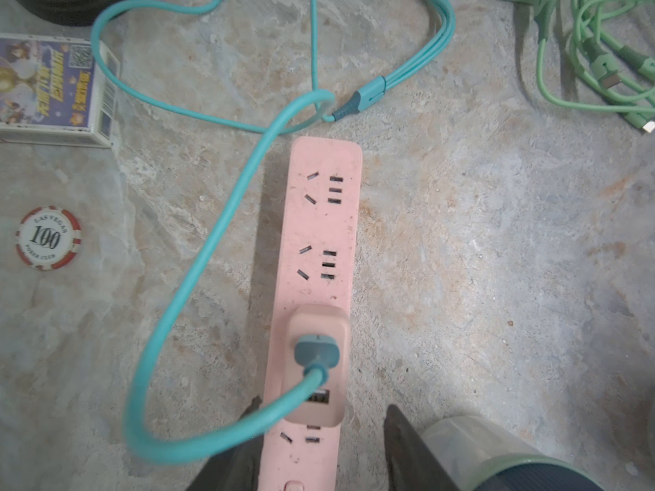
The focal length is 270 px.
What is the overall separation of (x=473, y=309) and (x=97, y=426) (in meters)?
0.25

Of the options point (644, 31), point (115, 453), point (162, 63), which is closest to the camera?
point (115, 453)

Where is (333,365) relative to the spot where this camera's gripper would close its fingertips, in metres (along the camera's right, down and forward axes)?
(0.003, -0.012, 0.008)

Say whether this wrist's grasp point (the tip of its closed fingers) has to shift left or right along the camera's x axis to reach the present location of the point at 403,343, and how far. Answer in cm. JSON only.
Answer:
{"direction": "right", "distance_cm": 5.1}

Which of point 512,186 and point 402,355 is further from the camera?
point 512,186

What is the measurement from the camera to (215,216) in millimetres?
182

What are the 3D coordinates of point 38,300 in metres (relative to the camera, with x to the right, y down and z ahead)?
(-0.181, 0.032, 0.168)

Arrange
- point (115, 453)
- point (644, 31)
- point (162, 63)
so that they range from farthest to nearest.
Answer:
point (644, 31) > point (162, 63) > point (115, 453)

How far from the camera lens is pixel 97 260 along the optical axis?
0.17m

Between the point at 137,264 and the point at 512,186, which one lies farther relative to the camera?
the point at 512,186

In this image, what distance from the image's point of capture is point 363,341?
0.579ft

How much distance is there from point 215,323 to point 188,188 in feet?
0.28

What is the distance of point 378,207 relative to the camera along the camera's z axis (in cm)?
19.0

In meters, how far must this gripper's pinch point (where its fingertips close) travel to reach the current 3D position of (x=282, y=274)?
0.07

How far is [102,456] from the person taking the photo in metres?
0.16

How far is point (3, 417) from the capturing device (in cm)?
15.7

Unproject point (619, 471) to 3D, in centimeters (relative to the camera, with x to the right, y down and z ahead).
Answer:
(19.0, 13.7, 17.4)

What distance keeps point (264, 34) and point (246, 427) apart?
0.23 meters

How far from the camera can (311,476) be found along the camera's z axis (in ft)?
0.46

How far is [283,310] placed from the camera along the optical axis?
14.9 cm

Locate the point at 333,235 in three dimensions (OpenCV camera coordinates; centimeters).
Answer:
(0.3, -0.5, 15.7)

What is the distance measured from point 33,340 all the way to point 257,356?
138mm

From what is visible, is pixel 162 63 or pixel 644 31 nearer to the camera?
pixel 162 63

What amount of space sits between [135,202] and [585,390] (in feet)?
1.05

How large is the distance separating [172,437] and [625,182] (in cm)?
34.8

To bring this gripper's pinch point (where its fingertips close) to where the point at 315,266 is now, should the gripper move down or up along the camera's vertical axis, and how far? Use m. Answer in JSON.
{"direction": "up", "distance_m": 0.043}

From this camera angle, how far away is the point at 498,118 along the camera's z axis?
8.07 inches
